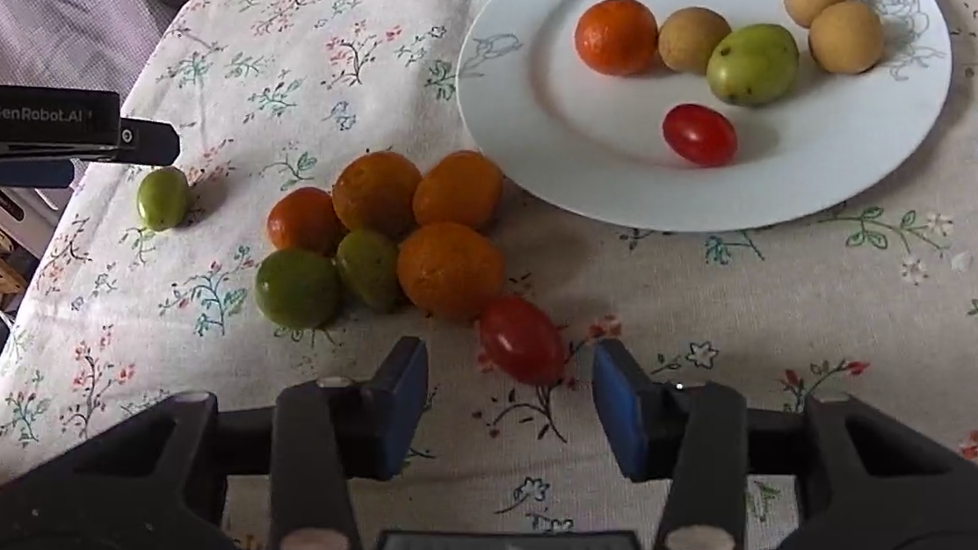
- If a cloth were dragged sideways across the view toward the left, which would be the final one it met, the green fruit at 297,285 or the red cherry tomato at 698,134?
= the green fruit
- If you faced the camera, which of your ears, left or right, would be nearer to the red cherry tomato at 698,134?
= left
